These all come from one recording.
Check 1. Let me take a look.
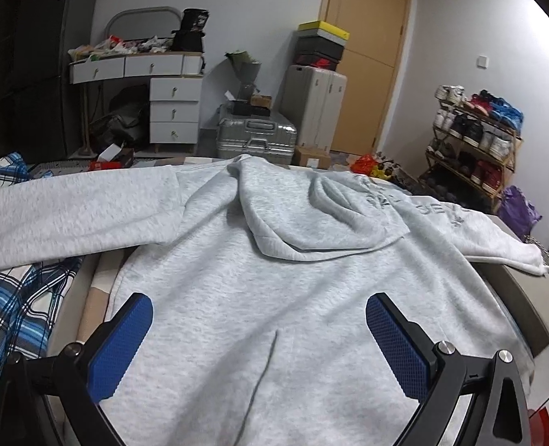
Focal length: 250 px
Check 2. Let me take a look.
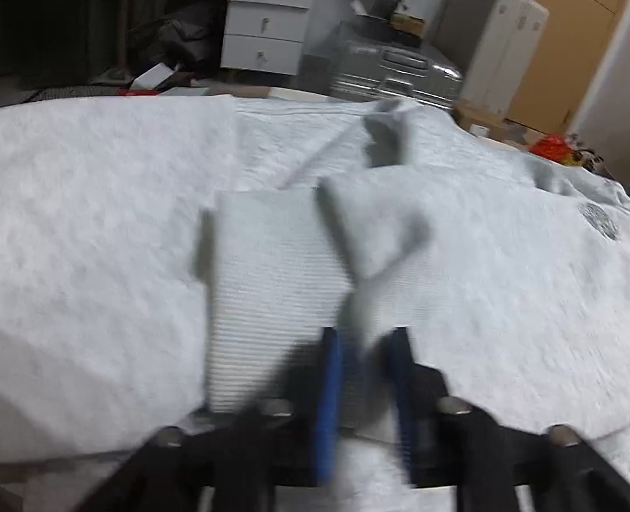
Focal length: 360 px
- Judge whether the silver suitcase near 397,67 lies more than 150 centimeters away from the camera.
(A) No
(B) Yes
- A
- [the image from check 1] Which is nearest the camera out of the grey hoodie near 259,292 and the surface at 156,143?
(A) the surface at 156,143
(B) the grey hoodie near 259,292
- B
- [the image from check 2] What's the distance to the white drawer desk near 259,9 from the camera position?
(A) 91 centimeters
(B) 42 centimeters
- A
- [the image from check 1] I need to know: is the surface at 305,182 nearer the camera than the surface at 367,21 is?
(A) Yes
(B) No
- A
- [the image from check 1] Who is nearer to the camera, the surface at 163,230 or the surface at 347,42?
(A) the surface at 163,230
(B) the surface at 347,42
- A
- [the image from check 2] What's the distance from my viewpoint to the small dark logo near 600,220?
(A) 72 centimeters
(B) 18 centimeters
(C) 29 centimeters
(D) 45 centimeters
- B
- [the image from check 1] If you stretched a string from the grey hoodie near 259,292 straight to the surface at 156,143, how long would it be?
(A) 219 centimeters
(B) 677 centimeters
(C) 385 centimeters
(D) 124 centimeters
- D
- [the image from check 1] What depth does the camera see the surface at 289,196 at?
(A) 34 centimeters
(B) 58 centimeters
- A
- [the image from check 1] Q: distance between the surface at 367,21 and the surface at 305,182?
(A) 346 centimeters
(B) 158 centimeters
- B
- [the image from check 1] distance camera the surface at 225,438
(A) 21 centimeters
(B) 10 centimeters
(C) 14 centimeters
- B
